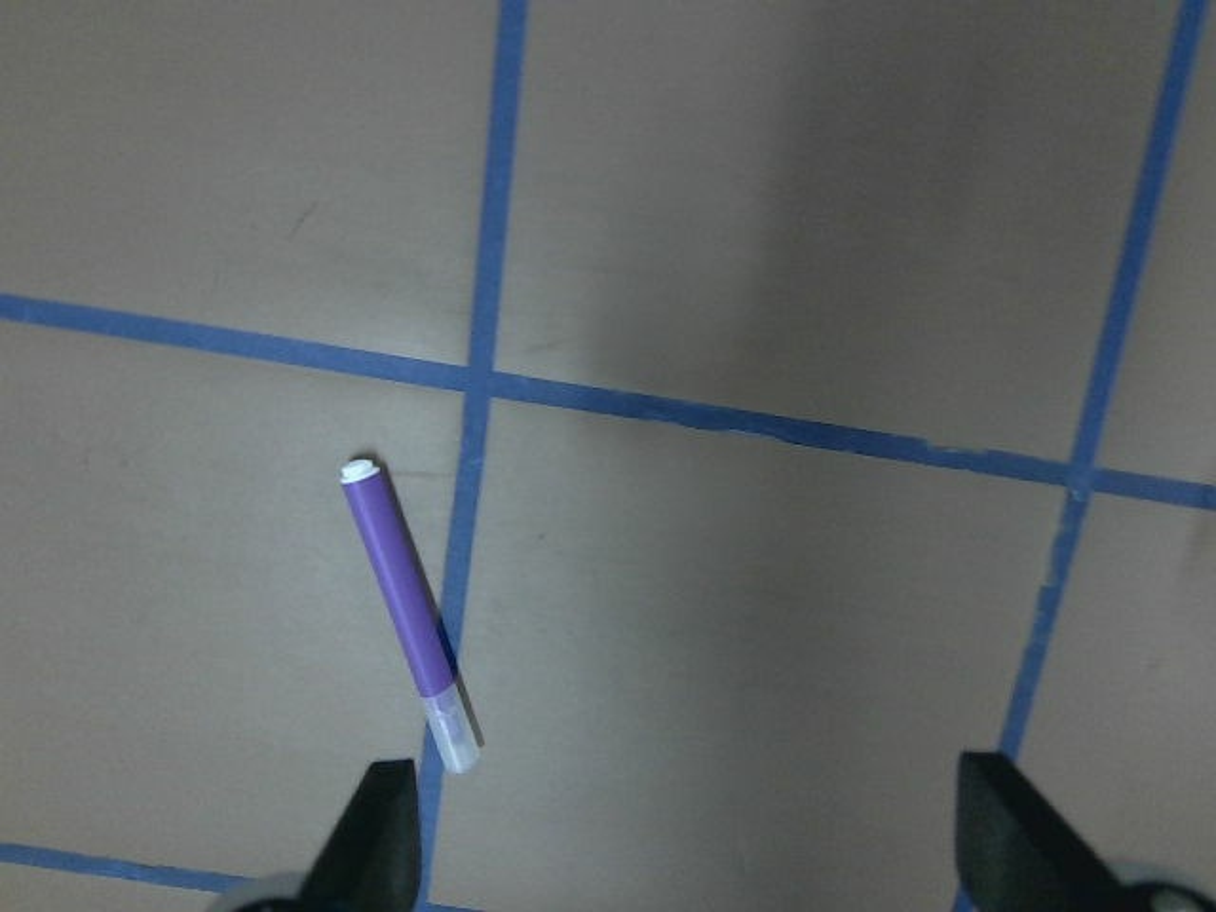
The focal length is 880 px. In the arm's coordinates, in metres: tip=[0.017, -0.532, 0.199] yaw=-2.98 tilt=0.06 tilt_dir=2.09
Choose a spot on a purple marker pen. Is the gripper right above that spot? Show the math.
Purple marker pen: pixel (401, 610)
Where the gripper would land: (638, 524)
Error right in the picture ≈ -0.093 m
Error up in the picture ≈ -0.030 m
Picture right, in the arm's axes = (cos(yaw), sin(yaw)) = (cos(-2.98), sin(-2.98)) = (-0.987, -0.161)
Picture up, in the arm's axes = (-sin(yaw), cos(yaw)) = (0.161, -0.987)
Move = error right × picture right + error up × picture up = -0.093 × (-0.987, -0.161) + (-0.030) × (0.161, -0.987) = (0.087, 0.045) m
Target = tip + move = (0.017, -0.532) + (0.087, 0.045) = (0.104, -0.487) m
Distance to move = √(0.087² + 0.045²) = 0.098 m
Lined up (within 0.02 m)? 0.098 ≥ 0.02, so no
